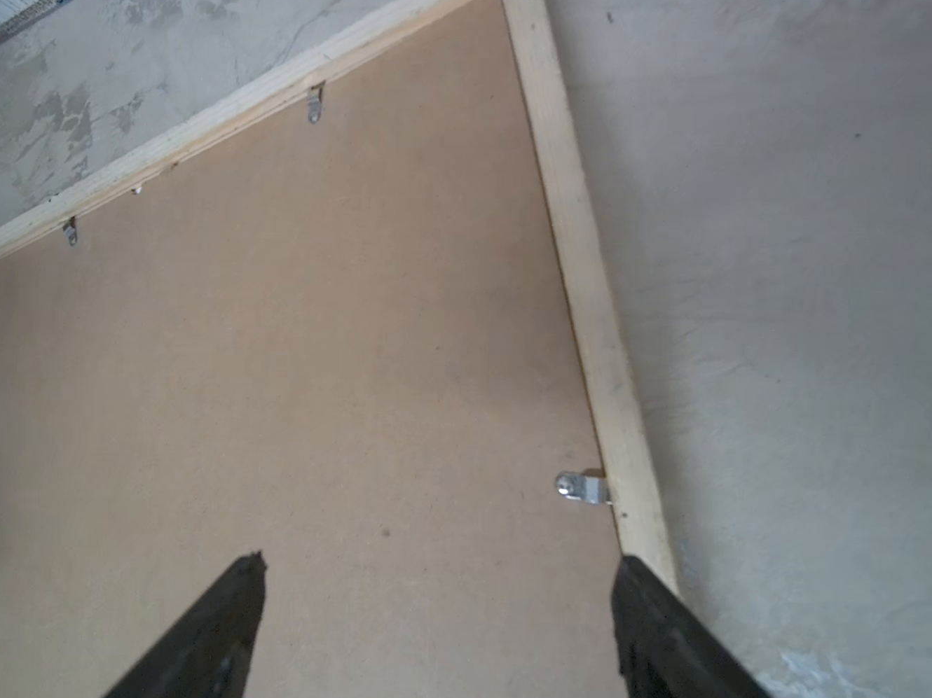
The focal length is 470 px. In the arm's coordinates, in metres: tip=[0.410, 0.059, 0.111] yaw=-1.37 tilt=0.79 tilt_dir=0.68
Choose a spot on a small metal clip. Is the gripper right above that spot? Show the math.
Small metal clip: at (586, 489)
Where the gripper would land: (532, 519)
Error right in the picture ≈ 0.020 m
Error up in the picture ≈ 0.010 m
Picture right, in the arm's axes = (cos(yaw), sin(yaw)) = (cos(-1.37), sin(-1.37)) = (0.199, -0.980)
Picture up, in the arm's axes = (-sin(yaw), cos(yaw)) = (0.980, 0.199)
Move = error right × picture right + error up × picture up = 0.020 × (0.199, -0.980) + 0.010 × (0.980, 0.199) = (0.014, -0.018) m
Target = tip + move = (0.410, 0.059) + (0.014, -0.018) = (0.424, 0.041) m
Length of the move = √(0.014² + (-0.018)²) = 0.023 m
Lined up (within 0.02 m)? 0.023 ≥ 0.02, so no
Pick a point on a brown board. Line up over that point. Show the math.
Brown board: at (283, 372)
Where the gripper would land: (532, 519)
Error right in the picture ≈ -0.118 m
Error up in the picture ≈ 0.056 m
Picture right, in the arm's axes = (cos(yaw), sin(yaw)) = (cos(-1.37), sin(-1.37)) = (0.199, -0.980)
Picture up, in the arm's axes = (-sin(yaw), cos(yaw)) = (0.980, 0.199)
Move = error right × picture right + error up × picture up = -0.118 × (0.199, -0.980) + 0.056 × (0.980, 0.199) = (0.031, 0.127) m
Target = tip + move = (0.410, 0.059) + (0.031, 0.127) = (0.441, 0.186) m
Length of the move = √(0.031² + 0.127²) = 0.131 m
Lined up already (within 0.02 m)? 0.131 ≥ 0.02, so no
